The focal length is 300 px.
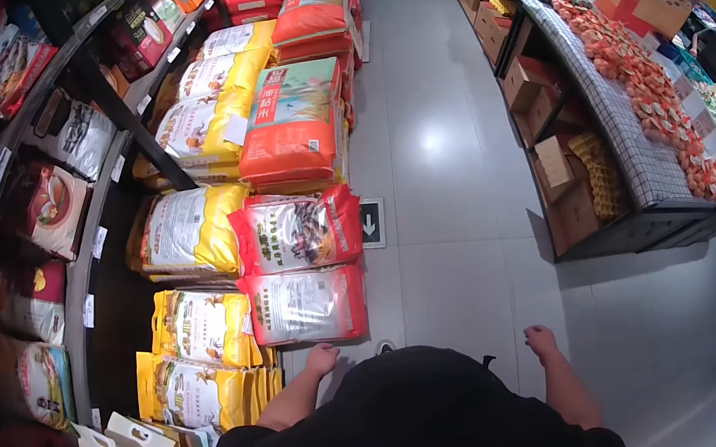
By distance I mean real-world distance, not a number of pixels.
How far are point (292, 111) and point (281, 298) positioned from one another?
0.723 metres

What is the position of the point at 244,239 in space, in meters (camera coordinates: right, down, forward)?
(-0.463, 0.060, 1.179)

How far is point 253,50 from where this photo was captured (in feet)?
4.675

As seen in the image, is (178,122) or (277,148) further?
(178,122)

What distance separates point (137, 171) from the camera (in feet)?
3.864

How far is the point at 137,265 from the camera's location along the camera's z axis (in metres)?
1.192

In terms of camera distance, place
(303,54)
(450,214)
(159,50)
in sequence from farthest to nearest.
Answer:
1. (450,214)
2. (303,54)
3. (159,50)

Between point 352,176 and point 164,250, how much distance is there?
1.181 m

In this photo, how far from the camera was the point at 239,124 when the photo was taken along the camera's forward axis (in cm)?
121.0

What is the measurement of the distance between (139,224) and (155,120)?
0.536m

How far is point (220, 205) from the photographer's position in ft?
4.126

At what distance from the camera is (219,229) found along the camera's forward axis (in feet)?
3.950

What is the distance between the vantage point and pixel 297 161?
1.092 meters

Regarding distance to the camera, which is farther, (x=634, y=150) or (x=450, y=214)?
(x=450, y=214)

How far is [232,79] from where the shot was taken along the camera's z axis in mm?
1332

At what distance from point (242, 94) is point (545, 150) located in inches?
65.20

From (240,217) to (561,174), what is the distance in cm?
164.3

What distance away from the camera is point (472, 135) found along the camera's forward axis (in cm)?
201.3

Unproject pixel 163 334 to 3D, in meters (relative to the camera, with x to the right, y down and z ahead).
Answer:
(-0.877, 0.461, 1.071)

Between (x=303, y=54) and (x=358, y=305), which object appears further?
(x=303, y=54)

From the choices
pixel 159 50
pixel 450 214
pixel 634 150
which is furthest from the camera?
pixel 450 214

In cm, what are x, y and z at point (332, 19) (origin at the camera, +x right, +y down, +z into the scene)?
(-15.0, -98.0, 122.2)

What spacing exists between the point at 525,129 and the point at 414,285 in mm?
1410
